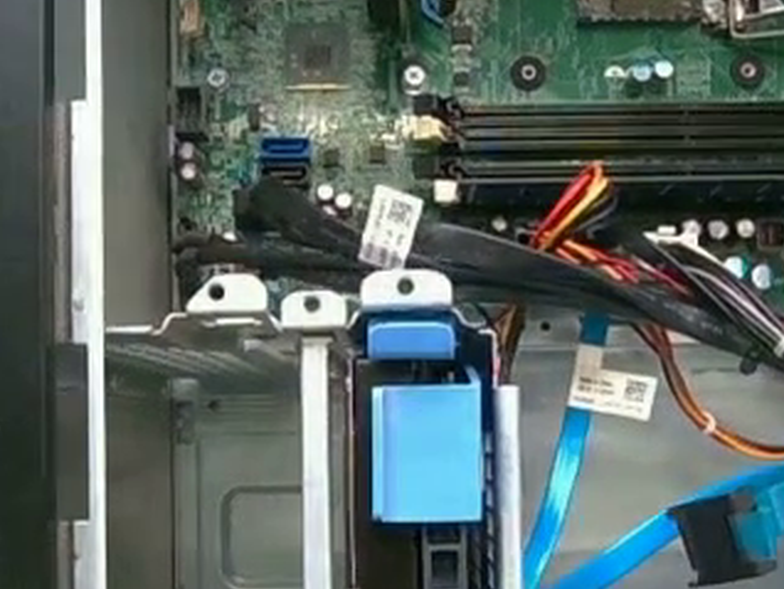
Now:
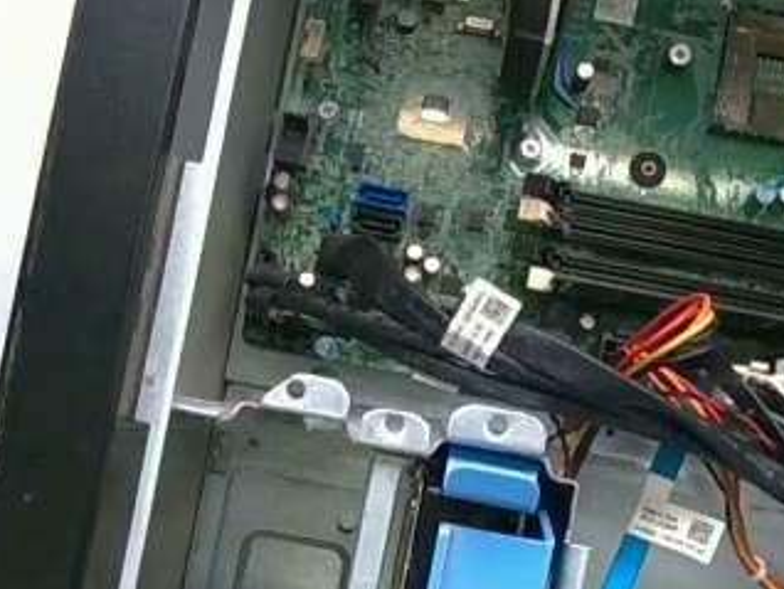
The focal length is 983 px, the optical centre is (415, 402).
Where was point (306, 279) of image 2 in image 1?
[229, 237]
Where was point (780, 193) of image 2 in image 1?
[655, 69]
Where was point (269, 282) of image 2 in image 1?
[192, 243]
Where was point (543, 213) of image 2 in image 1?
[436, 129]
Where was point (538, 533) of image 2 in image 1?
[465, 379]
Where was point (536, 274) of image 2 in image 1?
[441, 187]
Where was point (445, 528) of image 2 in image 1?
[377, 391]
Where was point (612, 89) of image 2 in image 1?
[480, 5]
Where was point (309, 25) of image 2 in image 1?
[183, 2]
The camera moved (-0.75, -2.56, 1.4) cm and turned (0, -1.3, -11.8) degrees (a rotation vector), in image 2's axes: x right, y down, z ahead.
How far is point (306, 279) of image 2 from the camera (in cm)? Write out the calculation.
Match in image 1: (229, 237)
Lens distortion: small
With the camera's turn undone = (229, 237) rotated by (0, 1.3, 11.8) degrees = (289, 205)
Parallax in y = 205 - 279 = -74 px
Pixels from centre = 205 - 402 = -197 px
Depth = (focal length * move down - pixels from centre * move ahead) / parallax = (983 * (-2.56) - (-197) * 1.4) / (-74) = (-2516.48 - (-275.8)) / (-74) = -2240.68 / (-74) = 30.3 cm
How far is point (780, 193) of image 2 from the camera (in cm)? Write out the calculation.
Match in image 1: (655, 69)
Lens distortion: small
With the camera's turn undone = (655, 69) rotated by (0, 1.3, 11.8) degrees = (742, 126)
Parallax in y = 126 - 193 = -67 px
Pixels from centre = 126 - 402 = -276 px
Depth = (focal length * move down - pixels from centre * move ahead) / parallax = (983 * (-2.56) - (-276) * 1.4) / (-67) = (-2516.48 - (-386.4)) / (-67) = -2130.08 / (-67) = 31.8 cm
